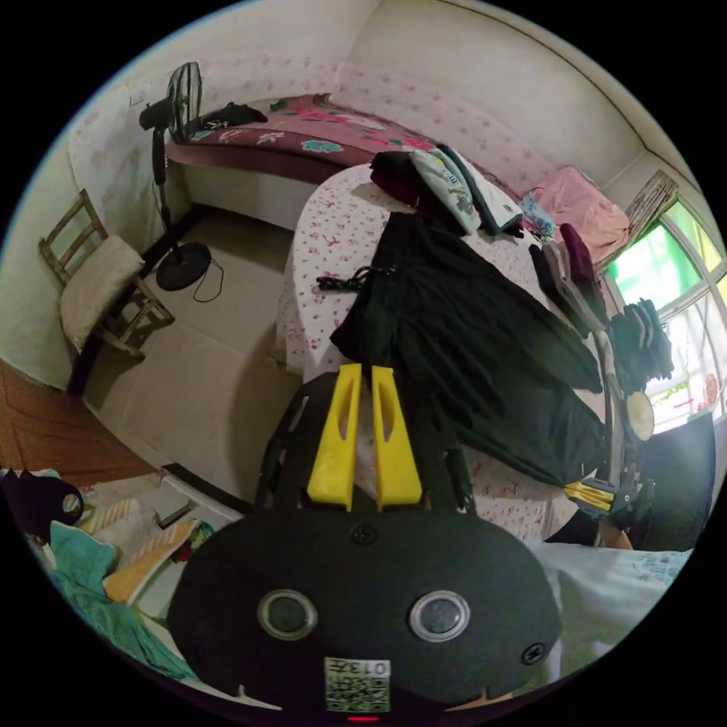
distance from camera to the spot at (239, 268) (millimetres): 1049
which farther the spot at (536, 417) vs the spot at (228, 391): spot at (228, 391)
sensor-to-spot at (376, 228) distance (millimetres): 363
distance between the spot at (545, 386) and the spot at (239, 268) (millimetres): 1468
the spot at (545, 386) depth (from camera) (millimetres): 361
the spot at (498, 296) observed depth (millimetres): 407
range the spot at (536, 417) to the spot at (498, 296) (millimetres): 270
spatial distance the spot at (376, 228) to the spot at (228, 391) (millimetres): 923
